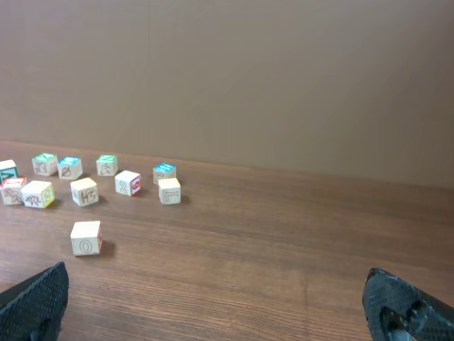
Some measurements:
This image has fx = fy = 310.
Suppose two copies of the oval-marked cube at <37, 193> slid sideways at the same speed in opposite directions. Which way, right or left, is the one that exits the photo last going?
1. left
2. right
Answer: 2
Say someone nudges the oval-marked cube at <37, 193> straight toward the middle of the picture. Would it slide right or left?
1. right
2. left
Answer: 1
Pushing the pale cube at <85, 235> leftward: does that bring it nearer the image centre?
1. yes
2. no
Answer: 2
